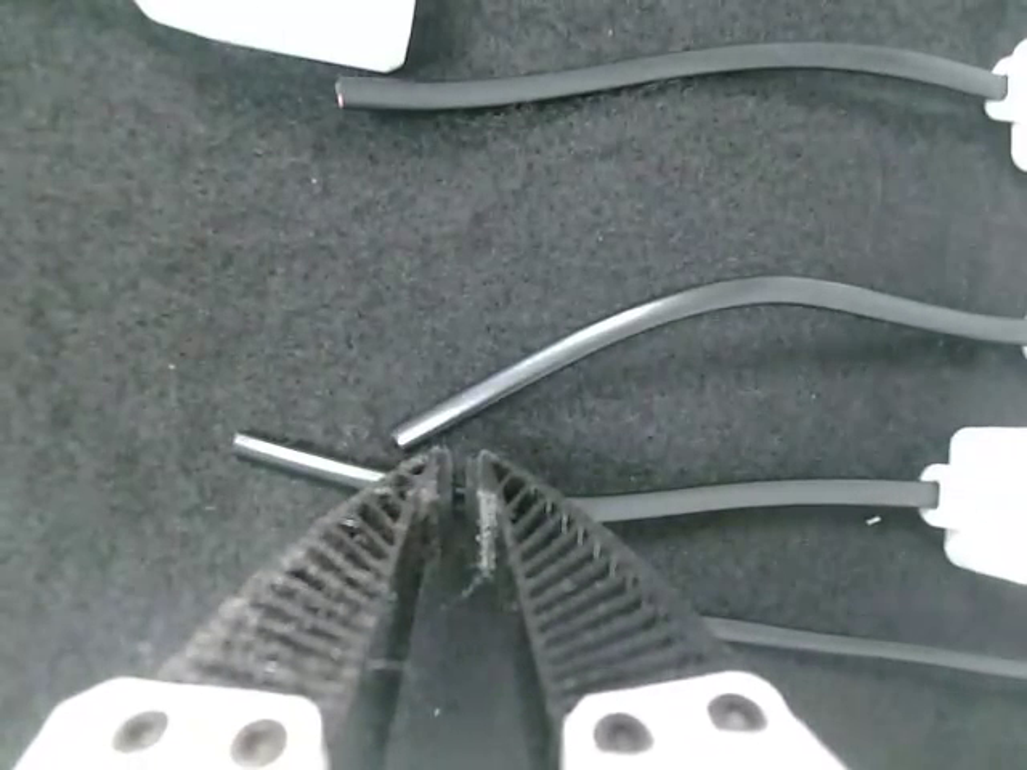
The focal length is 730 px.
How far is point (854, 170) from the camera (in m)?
0.157
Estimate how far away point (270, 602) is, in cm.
9.2
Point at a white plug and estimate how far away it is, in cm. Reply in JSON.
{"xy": [984, 520], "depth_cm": 14.8}
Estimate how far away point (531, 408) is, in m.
0.151
